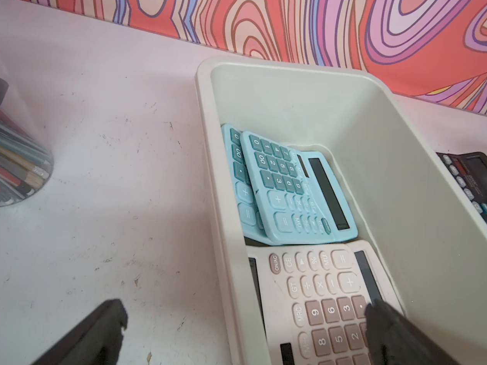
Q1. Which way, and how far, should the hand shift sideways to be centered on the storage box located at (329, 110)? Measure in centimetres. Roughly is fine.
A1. Right by 11 centimetres.

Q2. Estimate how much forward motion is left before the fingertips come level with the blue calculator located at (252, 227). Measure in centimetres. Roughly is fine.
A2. 13 centimetres.

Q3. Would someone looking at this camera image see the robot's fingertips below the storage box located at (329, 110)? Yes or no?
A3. Yes.

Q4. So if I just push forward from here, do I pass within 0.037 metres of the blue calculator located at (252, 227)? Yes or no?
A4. No.

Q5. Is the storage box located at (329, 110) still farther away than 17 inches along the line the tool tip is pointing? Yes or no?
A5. No.

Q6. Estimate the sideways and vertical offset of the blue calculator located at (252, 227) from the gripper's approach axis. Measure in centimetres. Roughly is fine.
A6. Right by 1 centimetre, down by 6 centimetres.

